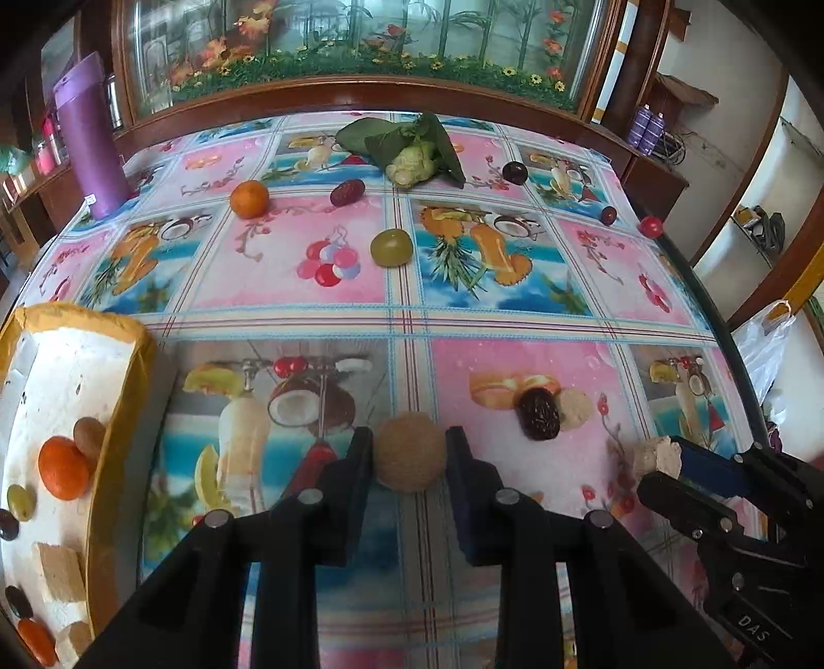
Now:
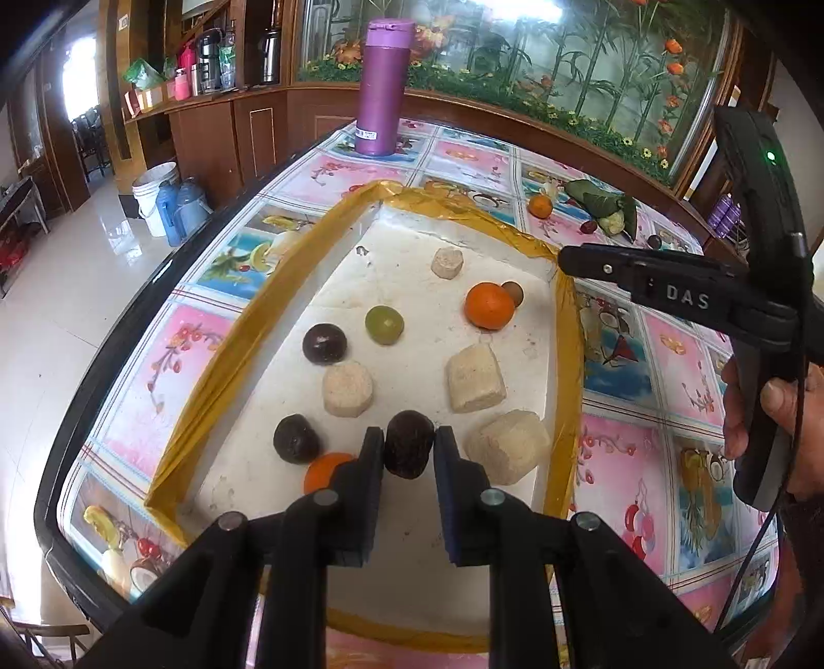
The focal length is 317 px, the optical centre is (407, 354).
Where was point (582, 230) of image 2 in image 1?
[335, 203]
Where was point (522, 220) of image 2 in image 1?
[214, 238]
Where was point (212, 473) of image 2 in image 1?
out of view
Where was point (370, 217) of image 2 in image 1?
[28, 351]
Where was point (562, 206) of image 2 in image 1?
[323, 173]
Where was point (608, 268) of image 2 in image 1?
moved
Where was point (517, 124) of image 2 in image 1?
[369, 87]
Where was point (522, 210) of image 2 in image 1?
[227, 219]
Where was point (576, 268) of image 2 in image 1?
moved
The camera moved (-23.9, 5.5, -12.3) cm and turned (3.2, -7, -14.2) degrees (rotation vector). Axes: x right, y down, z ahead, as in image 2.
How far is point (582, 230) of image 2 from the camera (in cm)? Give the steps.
Match in image 1: (335, 203)
Lens distortion: too large to triangulate
Estimated depth: about 36.0 cm
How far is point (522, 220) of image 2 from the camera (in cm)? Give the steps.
Match in image 1: (214, 238)
Lens distortion: too large to triangulate
Estimated depth: about 34.3 cm
